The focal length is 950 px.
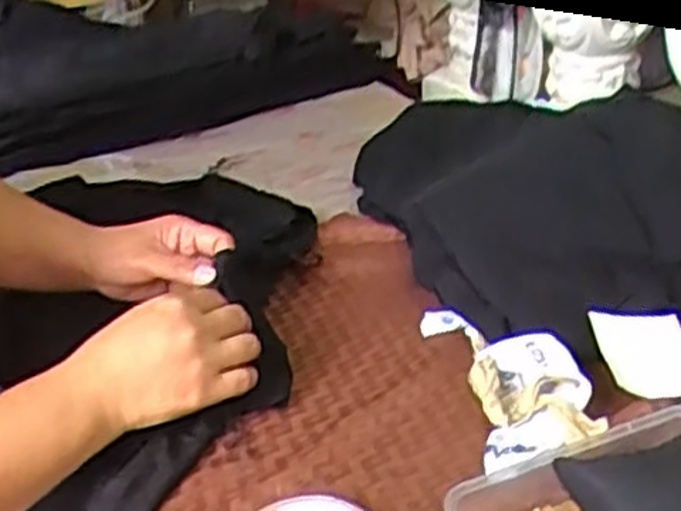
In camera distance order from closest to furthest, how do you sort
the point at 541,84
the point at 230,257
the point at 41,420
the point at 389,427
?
the point at 41,420, the point at 389,427, the point at 230,257, the point at 541,84

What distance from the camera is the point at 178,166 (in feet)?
3.39

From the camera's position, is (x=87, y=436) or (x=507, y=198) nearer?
(x=87, y=436)

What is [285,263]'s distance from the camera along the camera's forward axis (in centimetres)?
78.5

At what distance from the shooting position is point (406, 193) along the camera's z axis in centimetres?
77.9

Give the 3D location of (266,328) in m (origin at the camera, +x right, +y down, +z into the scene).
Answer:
(-0.058, 0.057, 0.737)

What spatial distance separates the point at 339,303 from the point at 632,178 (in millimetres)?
257

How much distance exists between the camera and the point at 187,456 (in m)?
0.59

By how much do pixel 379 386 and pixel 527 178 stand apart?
241 millimetres

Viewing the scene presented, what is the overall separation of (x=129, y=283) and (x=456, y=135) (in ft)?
1.18

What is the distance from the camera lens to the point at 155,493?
563mm

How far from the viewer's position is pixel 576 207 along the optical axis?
2.394ft

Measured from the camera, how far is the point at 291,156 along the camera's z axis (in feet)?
3.28

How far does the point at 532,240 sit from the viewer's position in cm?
70.0

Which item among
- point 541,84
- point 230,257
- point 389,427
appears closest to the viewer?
point 389,427

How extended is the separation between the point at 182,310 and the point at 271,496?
0.411ft

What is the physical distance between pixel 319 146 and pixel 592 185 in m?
0.36

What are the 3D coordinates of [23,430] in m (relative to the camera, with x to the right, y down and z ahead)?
(-0.178, 0.099, 0.542)

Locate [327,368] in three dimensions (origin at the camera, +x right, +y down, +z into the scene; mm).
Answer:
(-10, 81, 681)

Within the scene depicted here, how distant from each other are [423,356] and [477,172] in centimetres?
20.3

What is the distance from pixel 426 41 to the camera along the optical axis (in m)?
1.98

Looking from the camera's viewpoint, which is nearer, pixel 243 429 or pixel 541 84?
pixel 243 429

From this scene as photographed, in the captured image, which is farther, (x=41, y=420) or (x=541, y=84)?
(x=541, y=84)
